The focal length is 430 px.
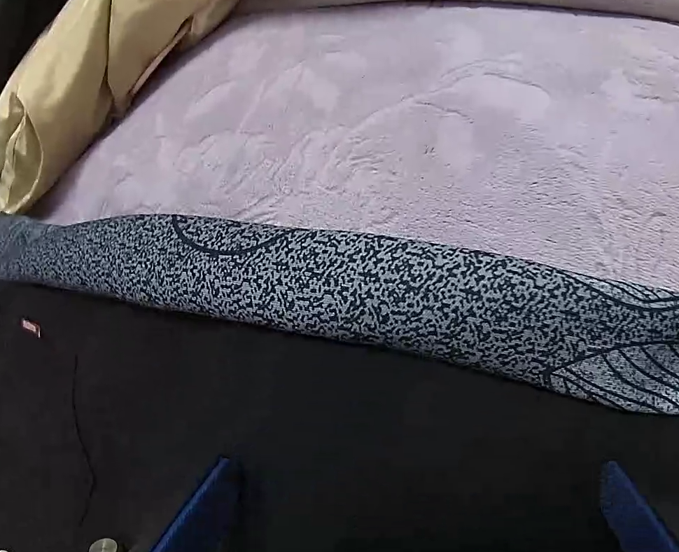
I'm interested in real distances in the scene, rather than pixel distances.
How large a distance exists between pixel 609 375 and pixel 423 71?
0.15 meters

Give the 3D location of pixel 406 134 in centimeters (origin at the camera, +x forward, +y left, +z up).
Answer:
(16.5, -2.5, 5.7)

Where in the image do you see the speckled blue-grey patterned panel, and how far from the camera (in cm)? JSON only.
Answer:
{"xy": [424, 304], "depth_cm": 11.2}

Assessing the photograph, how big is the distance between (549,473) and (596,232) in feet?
0.25

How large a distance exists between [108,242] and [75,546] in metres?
0.12

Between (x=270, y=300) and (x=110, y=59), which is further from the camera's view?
(x=110, y=59)

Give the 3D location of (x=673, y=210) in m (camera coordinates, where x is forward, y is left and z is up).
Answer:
(0.112, -0.109, 0.026)

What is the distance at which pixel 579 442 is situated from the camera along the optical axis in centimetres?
9.3

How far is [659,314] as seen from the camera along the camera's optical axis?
8.9cm

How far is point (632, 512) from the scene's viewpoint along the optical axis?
0.222 feet

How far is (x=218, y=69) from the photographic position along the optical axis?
238mm

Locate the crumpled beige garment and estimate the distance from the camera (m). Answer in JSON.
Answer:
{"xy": [133, 30], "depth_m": 0.225}

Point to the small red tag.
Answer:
[31,328]

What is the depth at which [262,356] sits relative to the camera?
13.3 cm

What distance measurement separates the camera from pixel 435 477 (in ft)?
0.33

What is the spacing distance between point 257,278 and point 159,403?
2.23 inches

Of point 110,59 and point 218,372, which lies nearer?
point 218,372

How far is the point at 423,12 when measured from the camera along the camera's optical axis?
0.21 meters

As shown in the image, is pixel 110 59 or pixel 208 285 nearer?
pixel 208 285

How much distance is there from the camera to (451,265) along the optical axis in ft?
0.37
